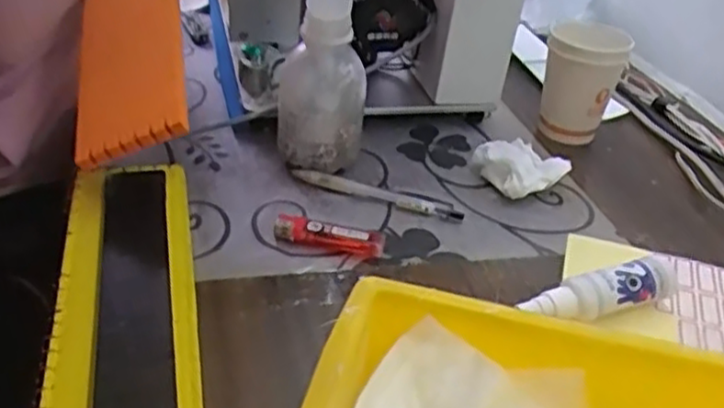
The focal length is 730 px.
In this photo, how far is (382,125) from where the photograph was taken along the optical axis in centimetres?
67.0

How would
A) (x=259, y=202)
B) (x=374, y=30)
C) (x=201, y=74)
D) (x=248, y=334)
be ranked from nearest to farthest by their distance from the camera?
1. (x=248, y=334)
2. (x=259, y=202)
3. (x=374, y=30)
4. (x=201, y=74)

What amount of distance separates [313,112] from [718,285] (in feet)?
1.04

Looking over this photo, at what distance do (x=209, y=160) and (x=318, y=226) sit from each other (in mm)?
147

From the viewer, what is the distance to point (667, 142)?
2.268 ft

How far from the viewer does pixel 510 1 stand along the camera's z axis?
622 mm

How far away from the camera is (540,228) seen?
57.3 cm

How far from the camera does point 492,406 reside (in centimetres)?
36.2

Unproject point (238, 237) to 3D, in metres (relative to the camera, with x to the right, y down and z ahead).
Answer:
(-0.090, 0.024, 0.531)

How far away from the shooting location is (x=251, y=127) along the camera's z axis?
64.6cm

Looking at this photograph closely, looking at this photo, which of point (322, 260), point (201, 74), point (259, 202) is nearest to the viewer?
point (322, 260)

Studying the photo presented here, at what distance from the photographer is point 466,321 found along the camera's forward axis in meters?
0.38

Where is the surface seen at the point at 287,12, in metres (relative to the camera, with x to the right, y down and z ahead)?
(-0.077, -0.198, 0.748)

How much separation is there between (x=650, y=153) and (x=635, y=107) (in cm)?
6.9

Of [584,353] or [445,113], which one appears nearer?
[584,353]

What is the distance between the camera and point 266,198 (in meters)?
0.57

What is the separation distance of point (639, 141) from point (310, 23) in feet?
1.13

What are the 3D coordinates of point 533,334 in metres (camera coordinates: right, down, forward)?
(0.085, 0.065, 0.368)

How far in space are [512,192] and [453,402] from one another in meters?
0.26

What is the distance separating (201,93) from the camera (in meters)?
0.72

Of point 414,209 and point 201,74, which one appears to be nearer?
point 414,209

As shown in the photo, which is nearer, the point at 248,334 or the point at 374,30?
the point at 248,334

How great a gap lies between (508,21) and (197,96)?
0.998 ft
